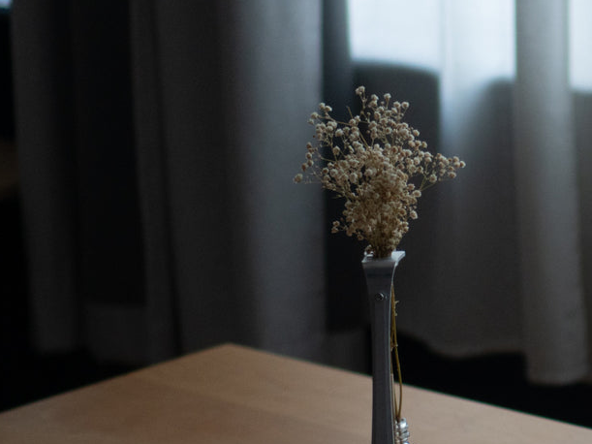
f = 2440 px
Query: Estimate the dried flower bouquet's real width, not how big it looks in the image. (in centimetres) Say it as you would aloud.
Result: twelve centimetres
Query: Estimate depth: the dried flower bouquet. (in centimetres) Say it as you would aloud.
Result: one hundred seventy-seven centimetres
